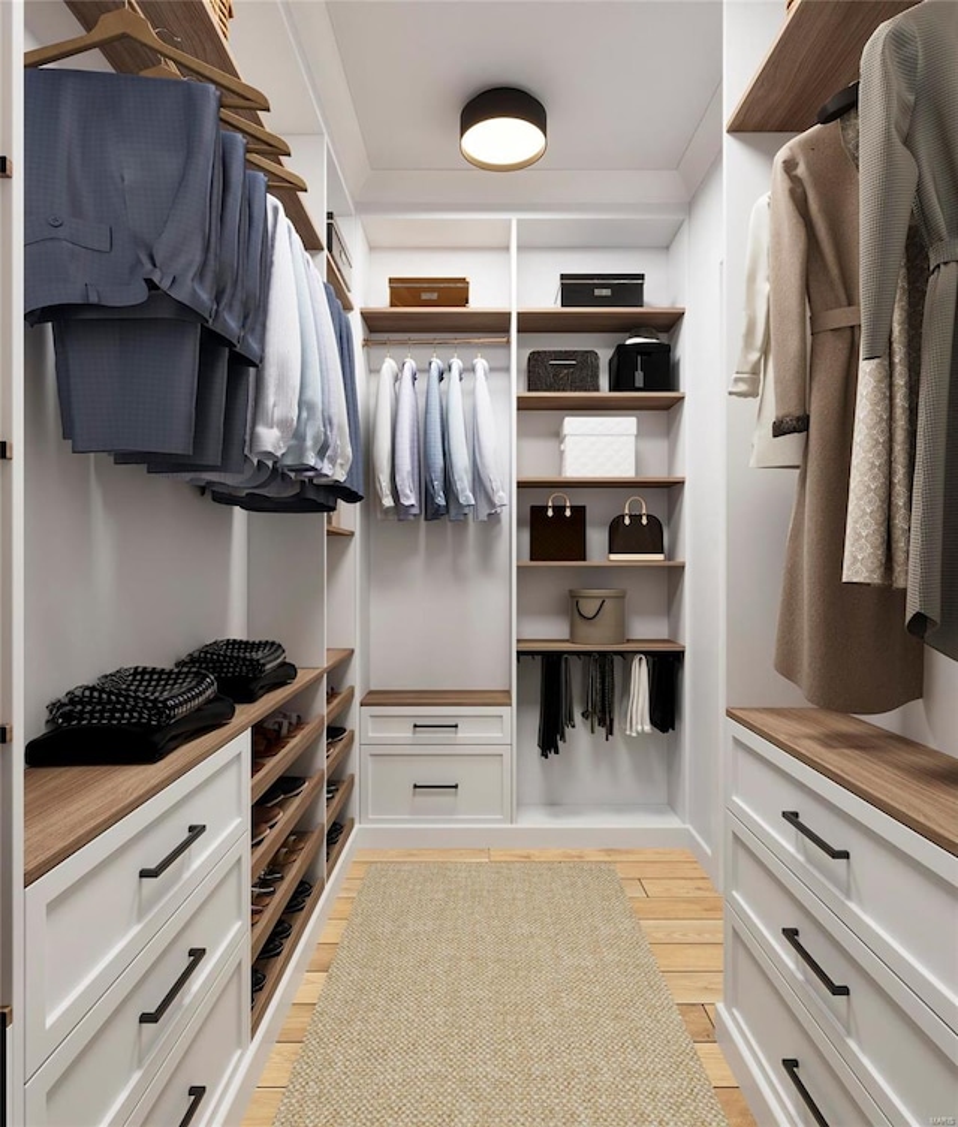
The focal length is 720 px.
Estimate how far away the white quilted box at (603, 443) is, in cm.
296.7
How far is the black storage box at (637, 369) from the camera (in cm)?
299.4
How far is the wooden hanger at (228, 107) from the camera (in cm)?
138.8
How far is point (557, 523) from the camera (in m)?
3.055
